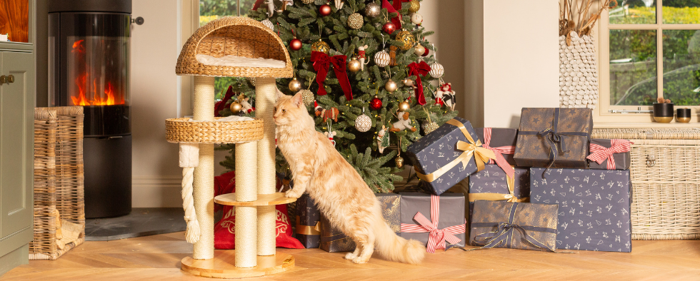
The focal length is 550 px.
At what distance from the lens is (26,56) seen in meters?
2.66

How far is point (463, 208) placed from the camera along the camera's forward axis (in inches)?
117

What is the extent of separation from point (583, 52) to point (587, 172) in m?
1.03

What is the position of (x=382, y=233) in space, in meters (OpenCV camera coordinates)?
(0.16, 0.45, 2.68)

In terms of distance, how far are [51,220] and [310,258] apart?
1327 mm

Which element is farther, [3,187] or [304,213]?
[304,213]

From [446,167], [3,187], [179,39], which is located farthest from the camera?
[179,39]

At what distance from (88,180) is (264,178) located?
165 centimetres

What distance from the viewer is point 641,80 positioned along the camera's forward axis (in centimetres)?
388

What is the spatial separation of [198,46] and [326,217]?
3.53ft

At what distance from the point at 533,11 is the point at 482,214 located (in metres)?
1.36

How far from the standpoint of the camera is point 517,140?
10.1ft

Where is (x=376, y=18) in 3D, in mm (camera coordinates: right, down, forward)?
(150, -700, 3160)

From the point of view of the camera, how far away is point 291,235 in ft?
10.2

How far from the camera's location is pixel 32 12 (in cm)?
266

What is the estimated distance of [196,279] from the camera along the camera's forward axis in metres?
2.43

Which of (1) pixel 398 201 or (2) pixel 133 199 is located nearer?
(1) pixel 398 201

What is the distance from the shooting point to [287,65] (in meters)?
2.54

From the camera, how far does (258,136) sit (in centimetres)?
246

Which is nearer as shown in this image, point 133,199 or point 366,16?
point 366,16

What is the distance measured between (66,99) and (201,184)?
5.50ft

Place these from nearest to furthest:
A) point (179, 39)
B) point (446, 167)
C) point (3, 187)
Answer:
point (3, 187) < point (446, 167) < point (179, 39)

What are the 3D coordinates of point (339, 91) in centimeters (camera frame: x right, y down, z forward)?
(-6, -29, 326)
